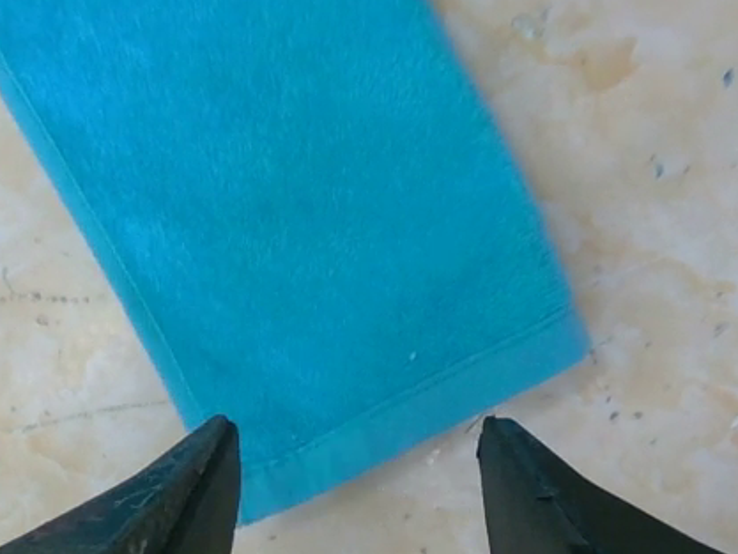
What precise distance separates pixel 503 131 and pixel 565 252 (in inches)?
1.62

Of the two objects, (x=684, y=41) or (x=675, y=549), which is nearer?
(x=675, y=549)

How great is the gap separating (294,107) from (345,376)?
81 millimetres

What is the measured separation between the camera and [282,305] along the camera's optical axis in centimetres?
23.0

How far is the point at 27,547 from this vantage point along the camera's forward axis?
84mm

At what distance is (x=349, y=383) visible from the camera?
0.231 metres

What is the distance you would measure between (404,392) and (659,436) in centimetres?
8.3

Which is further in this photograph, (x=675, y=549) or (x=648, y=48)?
(x=648, y=48)

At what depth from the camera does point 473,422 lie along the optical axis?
0.777 feet

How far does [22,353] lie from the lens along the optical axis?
0.238 meters

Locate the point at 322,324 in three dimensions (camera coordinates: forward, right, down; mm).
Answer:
(230, -14, 15)

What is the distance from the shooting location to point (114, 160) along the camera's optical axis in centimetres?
22.9

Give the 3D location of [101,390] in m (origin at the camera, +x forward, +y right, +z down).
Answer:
(0.238, -0.083, 0.035)

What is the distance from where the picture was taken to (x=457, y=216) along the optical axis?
0.228m

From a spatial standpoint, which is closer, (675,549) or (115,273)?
(675,549)

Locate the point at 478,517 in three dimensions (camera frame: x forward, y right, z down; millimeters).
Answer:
(238, 35, 77)

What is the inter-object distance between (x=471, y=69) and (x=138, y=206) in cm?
10.7

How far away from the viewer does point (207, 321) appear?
0.230m

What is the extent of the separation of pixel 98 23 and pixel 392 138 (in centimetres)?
9.1

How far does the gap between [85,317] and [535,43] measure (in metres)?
0.160

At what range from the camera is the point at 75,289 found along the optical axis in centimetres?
23.7
